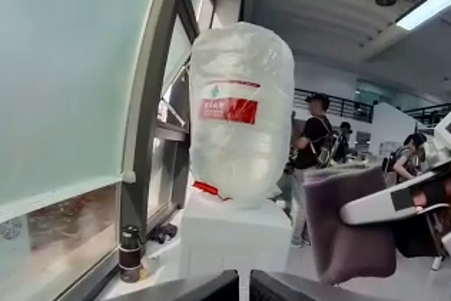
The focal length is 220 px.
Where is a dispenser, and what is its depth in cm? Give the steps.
Pixel: (231, 238)
Endpoints: (180, 232), (290, 236)
Size in the image = √((290 - 180)² + (236 - 232)²) = 110 px
Physical size ≈ 26.8 cm
Distance = focal length · physical size / size in the image = 220 · 26.8 / 110 = 53.6 cm
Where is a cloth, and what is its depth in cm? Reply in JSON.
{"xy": [344, 231], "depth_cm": 20.3}
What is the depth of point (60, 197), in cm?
55.3
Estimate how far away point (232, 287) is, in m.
0.095
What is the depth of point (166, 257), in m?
1.076
